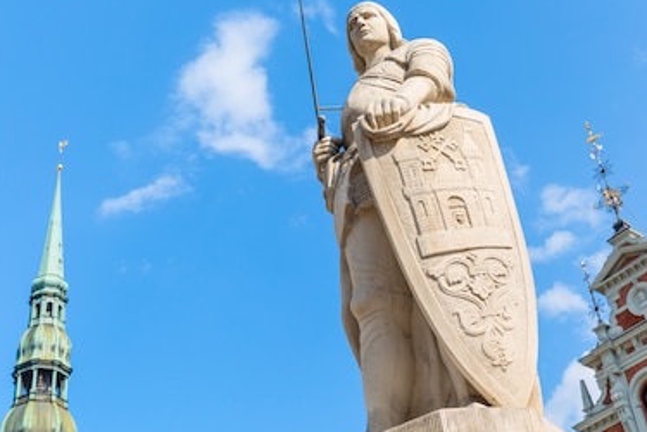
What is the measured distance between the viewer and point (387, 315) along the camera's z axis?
4964 mm

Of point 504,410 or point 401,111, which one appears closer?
point 504,410

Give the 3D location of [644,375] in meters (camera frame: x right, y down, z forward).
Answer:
(8.70, 4.33, 23.20)

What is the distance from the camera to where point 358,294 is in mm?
5069

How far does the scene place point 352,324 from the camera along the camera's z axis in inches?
211

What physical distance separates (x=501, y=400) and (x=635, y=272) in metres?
22.1

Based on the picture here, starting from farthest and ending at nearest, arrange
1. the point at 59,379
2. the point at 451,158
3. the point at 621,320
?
the point at 59,379
the point at 621,320
the point at 451,158

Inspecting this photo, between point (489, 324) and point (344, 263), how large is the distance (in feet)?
4.04

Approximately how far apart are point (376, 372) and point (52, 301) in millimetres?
71988

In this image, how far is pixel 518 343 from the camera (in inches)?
179

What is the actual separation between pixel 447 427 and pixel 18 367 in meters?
69.1

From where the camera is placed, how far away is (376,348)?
491cm

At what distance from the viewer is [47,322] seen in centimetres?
7084

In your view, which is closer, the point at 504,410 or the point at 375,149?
the point at 504,410

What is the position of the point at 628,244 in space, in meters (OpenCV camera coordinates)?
(8.98, 0.83, 25.23)

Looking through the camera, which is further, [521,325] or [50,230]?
[50,230]

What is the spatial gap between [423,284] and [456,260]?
234 mm

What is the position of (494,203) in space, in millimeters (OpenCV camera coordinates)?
(990, -75, 5021)

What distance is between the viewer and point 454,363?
4.49 meters

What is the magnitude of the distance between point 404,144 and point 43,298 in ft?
238

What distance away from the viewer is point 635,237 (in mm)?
25570

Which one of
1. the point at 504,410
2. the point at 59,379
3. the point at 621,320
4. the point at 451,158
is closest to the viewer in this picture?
the point at 504,410

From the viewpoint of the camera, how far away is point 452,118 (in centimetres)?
530
